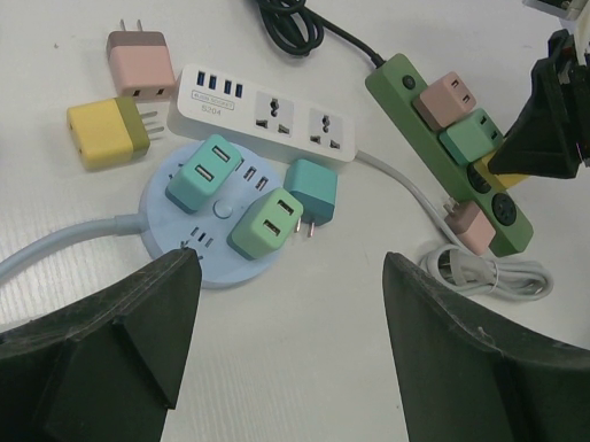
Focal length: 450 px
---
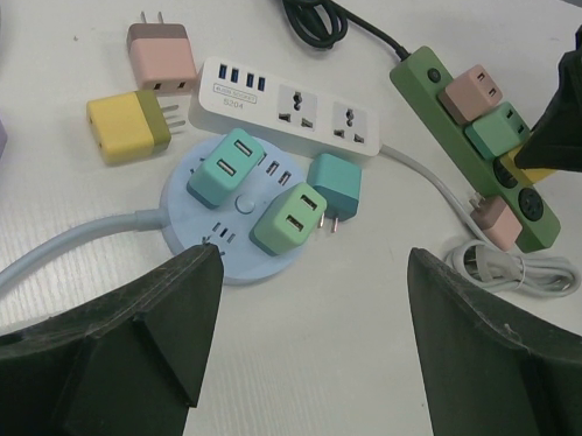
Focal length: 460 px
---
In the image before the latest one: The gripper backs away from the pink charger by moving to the right.
